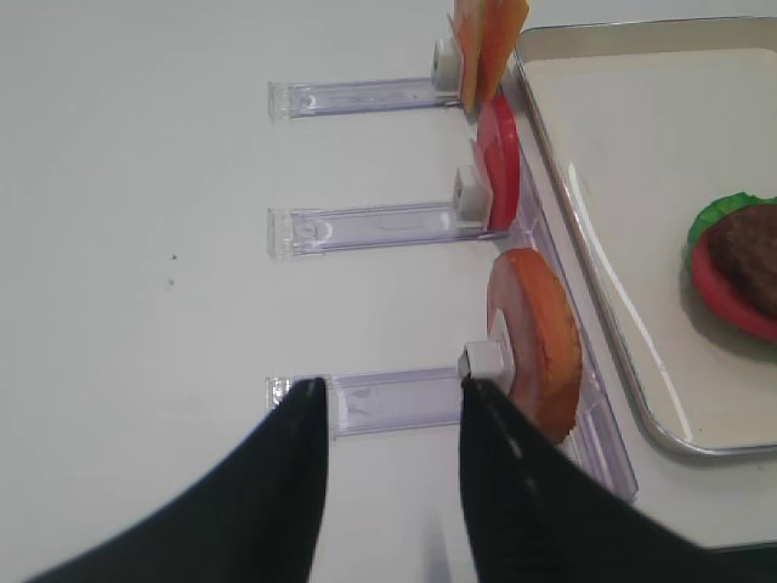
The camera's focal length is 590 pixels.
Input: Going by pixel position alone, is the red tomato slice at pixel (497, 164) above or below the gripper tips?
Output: Above
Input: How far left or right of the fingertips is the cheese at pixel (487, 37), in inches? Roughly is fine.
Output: 3 inches to the right
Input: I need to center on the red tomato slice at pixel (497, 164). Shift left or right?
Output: Right
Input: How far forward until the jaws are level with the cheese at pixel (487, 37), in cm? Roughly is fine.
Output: 36 centimeters
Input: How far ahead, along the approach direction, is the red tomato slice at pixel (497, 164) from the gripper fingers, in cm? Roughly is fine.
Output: 25 centimeters
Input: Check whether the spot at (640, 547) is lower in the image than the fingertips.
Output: Yes
